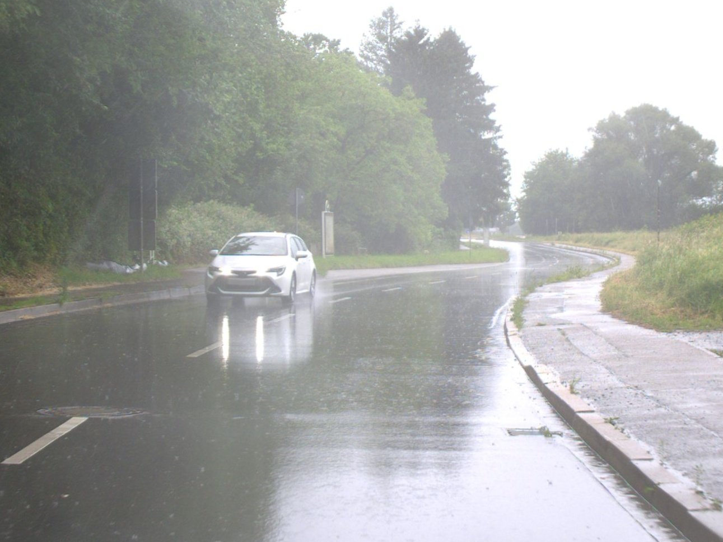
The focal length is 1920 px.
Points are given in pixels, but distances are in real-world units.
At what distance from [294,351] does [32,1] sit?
11896mm

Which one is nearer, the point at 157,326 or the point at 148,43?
the point at 148,43

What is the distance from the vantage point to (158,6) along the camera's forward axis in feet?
127

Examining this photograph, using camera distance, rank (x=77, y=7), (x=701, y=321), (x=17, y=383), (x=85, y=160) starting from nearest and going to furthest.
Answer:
(x=701, y=321) < (x=77, y=7) < (x=17, y=383) < (x=85, y=160)

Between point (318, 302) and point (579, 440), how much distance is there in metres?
25.1

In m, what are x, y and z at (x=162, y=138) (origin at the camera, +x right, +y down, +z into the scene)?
(-4.72, -3.13, 45.50)

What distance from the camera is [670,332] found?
2516 centimetres

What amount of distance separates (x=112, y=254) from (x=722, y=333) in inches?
954

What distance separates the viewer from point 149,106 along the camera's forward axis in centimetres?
4403

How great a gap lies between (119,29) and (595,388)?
70.4 feet

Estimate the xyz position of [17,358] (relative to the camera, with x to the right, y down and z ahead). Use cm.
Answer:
(-681, 172, 3790)

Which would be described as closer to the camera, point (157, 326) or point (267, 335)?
point (267, 335)

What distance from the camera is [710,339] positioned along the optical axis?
23397 mm

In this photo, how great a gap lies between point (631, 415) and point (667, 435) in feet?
4.99

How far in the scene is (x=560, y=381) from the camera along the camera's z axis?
59.6 ft

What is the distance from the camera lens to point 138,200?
158 feet

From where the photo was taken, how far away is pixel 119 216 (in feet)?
161

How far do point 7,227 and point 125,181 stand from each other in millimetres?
10411

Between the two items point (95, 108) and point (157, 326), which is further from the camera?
point (157, 326)

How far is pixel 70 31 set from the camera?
34.1 meters

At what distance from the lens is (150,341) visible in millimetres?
49386

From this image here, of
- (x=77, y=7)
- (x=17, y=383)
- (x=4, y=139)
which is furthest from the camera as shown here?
(x=17, y=383)

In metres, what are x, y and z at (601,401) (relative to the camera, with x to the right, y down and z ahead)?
(1.94, 1.04, 15.59)
